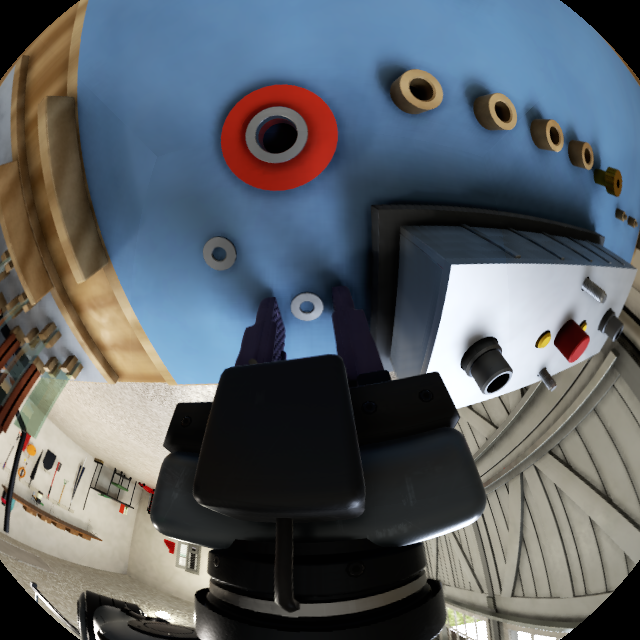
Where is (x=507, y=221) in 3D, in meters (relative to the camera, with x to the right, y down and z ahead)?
(0.119, -0.062, 0.112)

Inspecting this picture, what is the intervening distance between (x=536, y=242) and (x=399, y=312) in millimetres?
96

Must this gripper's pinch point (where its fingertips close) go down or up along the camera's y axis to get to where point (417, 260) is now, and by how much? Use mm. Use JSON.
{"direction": "up", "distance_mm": 20}

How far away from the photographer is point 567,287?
0.079 meters

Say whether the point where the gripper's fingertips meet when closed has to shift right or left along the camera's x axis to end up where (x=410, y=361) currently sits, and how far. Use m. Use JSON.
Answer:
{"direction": "right", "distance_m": 0.059}

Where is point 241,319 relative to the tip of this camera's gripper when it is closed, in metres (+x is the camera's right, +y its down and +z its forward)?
(-0.047, 0.006, 0.006)

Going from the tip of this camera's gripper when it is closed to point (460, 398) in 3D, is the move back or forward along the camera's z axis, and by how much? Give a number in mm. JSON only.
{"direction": "back", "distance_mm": 35}

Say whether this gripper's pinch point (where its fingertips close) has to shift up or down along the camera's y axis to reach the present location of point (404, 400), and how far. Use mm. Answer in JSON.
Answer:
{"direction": "down", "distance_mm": 31}

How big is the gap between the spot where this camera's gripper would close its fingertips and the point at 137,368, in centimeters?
20.7

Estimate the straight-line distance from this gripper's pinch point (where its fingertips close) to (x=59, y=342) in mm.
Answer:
308

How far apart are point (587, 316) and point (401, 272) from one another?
149mm

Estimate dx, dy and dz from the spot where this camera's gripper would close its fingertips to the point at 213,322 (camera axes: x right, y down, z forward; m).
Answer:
(-0.069, 0.009, 0.006)

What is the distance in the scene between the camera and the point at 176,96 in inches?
2.93

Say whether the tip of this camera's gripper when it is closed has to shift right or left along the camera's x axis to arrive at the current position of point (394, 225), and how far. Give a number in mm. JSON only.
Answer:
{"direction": "right", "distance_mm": 47}

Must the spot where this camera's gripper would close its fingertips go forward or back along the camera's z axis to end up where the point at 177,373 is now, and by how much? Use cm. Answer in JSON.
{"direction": "forward", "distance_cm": 3.8}

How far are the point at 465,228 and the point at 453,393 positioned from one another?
0.304 ft

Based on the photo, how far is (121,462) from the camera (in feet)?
9.454

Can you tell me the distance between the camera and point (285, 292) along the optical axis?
6.06 inches

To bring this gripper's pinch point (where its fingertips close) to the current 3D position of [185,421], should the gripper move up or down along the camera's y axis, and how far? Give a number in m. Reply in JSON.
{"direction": "down", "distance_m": 0.041}

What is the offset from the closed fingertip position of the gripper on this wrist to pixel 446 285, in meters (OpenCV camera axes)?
(0.054, -0.006, -0.079)
